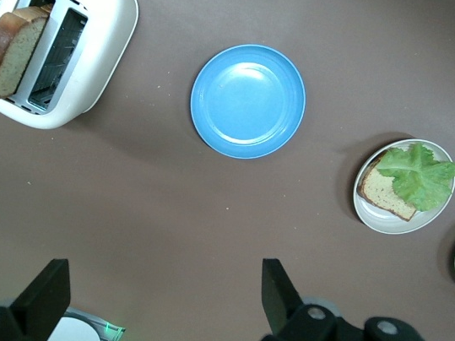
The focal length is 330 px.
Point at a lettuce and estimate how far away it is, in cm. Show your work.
Location: (422, 178)
Edges: (401, 198), (431, 152)
Apparent size = sqrt((431 - 401)^2 + (198 - 152)^2) = 55 px
Physical size: about 10.3 cm
Depth = focal length * physical size / apparent size = 330 * 10.3 / 55 = 61.8 cm
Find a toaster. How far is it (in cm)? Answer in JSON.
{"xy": [89, 28], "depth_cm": 38.9}
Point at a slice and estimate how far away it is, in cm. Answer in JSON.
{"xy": [17, 32], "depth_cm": 32.7}
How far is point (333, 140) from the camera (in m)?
0.614
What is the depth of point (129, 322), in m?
0.713
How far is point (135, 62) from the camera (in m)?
0.558
